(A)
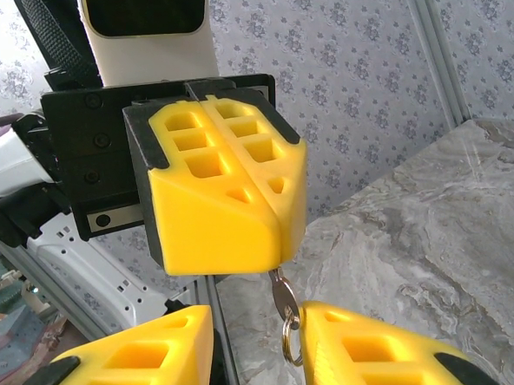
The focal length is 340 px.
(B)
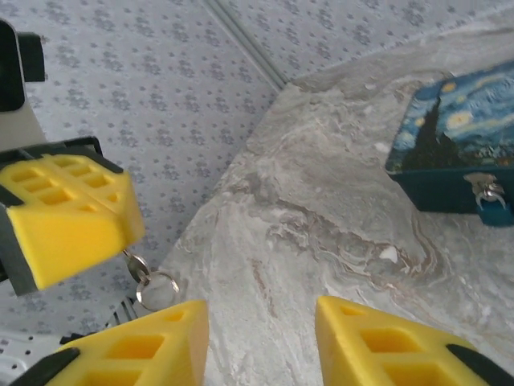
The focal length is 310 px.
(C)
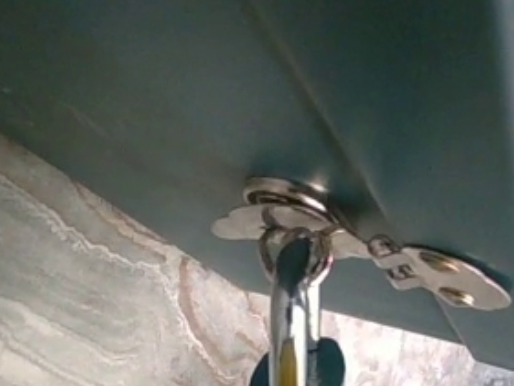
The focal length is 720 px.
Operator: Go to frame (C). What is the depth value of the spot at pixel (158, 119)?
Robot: ~8.0 centimetres.
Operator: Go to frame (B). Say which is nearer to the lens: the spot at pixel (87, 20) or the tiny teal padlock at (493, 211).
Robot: The tiny teal padlock at (493, 211).
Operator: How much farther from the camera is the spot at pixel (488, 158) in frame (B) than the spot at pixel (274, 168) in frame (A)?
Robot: 15.4 centimetres.
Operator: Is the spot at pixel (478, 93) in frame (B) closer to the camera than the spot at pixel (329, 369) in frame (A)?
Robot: No.
